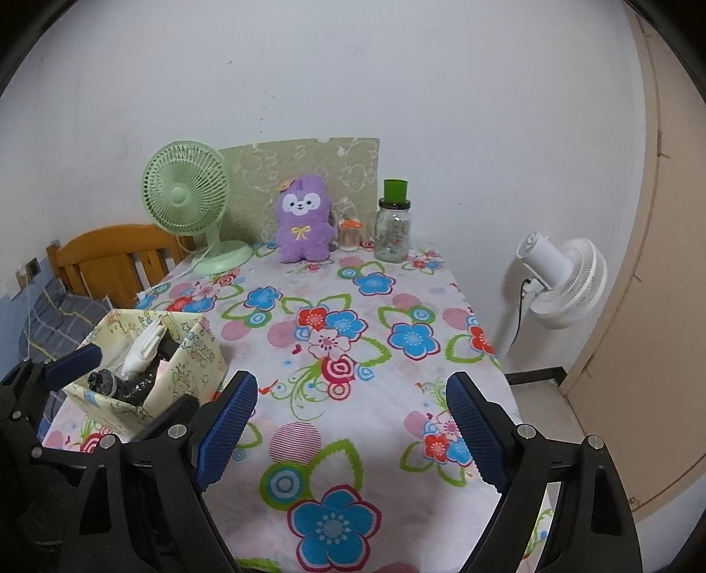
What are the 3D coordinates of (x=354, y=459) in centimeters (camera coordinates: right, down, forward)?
(0.4, 16.4, 25.0)

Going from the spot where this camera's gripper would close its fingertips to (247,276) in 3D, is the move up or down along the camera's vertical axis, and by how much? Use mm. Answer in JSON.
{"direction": "up", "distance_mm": 95}

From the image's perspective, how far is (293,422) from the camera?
0.287 metres

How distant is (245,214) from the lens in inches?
27.60

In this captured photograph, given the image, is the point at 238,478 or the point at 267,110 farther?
the point at 267,110

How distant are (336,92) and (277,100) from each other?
0.149m

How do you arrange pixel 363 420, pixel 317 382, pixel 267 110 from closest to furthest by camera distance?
pixel 363 420
pixel 317 382
pixel 267 110

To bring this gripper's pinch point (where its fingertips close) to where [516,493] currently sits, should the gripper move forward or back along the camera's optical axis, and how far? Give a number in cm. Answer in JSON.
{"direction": "back", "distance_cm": 8.3}

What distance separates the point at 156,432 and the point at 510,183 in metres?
0.865

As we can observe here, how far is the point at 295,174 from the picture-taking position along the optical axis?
0.644 meters

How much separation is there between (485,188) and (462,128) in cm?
18.3

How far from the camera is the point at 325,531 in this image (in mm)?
182

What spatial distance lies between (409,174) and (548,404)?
1242 mm

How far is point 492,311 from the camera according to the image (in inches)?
34.42

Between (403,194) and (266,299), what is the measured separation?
0.356 metres

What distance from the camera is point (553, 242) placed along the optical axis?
71.6 centimetres

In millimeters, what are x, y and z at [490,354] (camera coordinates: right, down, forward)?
(215, 80, 373)

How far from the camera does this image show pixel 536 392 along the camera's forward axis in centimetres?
108.8

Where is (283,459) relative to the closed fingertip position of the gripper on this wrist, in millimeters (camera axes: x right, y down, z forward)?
(-72, 130, 118)

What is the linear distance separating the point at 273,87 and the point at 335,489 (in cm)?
79.7

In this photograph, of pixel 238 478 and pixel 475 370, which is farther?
pixel 475 370

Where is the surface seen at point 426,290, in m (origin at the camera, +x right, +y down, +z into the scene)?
(0.150, -0.023, 0.523)

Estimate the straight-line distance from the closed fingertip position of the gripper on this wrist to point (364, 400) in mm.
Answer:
204

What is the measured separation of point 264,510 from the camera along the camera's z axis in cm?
19.6

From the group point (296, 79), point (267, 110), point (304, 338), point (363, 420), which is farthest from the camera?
point (267, 110)

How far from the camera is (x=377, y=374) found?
1.143ft

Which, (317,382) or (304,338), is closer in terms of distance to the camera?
(317,382)
